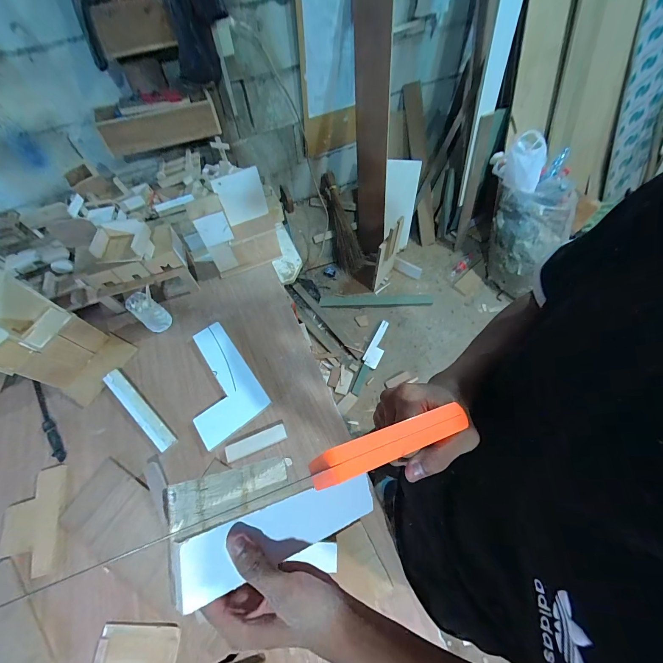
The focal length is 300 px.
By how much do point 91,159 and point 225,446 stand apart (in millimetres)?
1183

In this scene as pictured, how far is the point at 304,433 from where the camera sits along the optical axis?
0.696 m

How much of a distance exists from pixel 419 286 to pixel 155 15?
4.907ft

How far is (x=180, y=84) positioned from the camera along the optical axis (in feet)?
3.199

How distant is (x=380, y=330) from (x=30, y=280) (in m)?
1.361

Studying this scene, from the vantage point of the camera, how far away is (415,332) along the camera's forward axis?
1649 mm

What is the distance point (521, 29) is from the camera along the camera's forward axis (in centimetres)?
135.2

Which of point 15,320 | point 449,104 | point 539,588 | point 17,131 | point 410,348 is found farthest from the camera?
point 449,104

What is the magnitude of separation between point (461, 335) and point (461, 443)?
1.449 meters

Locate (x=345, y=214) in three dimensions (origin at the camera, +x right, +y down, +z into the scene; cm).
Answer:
(8.4, -69.3, 179.8)

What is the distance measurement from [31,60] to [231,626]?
1390 mm

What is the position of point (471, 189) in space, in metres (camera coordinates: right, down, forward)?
(0.829, -0.841, 1.794)

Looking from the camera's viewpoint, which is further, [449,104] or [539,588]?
[449,104]

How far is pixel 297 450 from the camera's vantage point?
0.679 meters

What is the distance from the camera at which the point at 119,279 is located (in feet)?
2.614

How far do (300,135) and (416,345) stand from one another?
114.5cm

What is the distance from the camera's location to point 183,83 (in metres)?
0.973

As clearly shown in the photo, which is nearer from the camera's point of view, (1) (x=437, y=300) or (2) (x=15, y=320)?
(2) (x=15, y=320)

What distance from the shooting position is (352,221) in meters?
1.823

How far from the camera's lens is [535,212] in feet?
4.806

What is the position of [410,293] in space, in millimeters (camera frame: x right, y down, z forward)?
(461, -222, 1757)

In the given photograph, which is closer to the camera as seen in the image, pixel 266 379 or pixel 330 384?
pixel 266 379

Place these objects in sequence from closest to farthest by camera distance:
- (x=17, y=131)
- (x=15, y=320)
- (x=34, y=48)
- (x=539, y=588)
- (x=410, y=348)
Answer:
1. (x=539, y=588)
2. (x=15, y=320)
3. (x=34, y=48)
4. (x=17, y=131)
5. (x=410, y=348)
